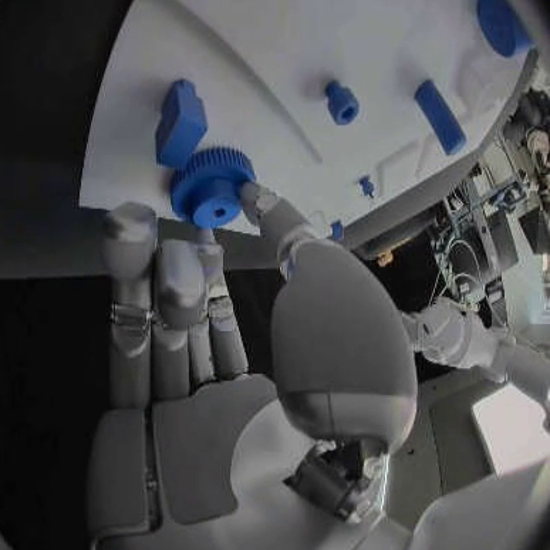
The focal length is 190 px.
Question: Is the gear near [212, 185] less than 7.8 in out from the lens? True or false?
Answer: True

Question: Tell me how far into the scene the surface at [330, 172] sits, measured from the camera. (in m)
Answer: Looking through the camera, the surface at [330, 172] is about 0.169 m away.

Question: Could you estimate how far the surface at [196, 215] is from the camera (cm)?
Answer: The depth of the surface at [196, 215] is 11.8 cm.

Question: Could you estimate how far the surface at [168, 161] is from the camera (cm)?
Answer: Relative to the camera, the surface at [168, 161] sits at a depth of 6.2 cm.

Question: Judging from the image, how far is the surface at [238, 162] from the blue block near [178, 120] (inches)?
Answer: The real-world distance between the surface at [238, 162] and the blue block near [178, 120] is approximately 2.5 in.

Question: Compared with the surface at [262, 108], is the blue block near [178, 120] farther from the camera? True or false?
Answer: False

